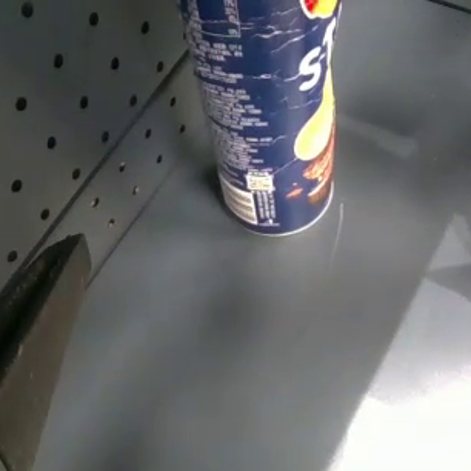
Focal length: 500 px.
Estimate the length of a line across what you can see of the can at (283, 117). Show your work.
Real span ≈ 5.6 cm
Edges: (208, 117), (334, 117)
Apparent span = 334 - 208 = 126 px
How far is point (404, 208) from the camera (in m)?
0.284
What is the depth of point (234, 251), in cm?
28.6
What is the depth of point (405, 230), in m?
0.279
